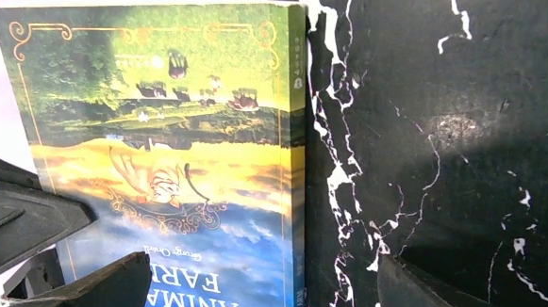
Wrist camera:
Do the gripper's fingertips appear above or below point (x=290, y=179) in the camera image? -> The gripper's fingertips appear below point (x=290, y=179) in the camera image.
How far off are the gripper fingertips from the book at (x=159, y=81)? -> The book at (x=159, y=81) is 9.4 centimetres away.
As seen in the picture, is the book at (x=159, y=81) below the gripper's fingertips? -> No.
